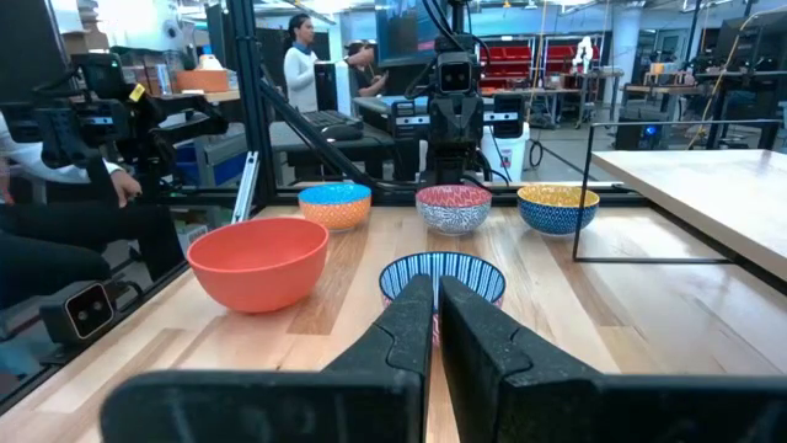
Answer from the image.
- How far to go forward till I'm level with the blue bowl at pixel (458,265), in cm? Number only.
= 28.6
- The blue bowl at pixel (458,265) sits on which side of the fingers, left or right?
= right
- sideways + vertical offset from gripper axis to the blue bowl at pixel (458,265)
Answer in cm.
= right: 5.1 / down: 13.3
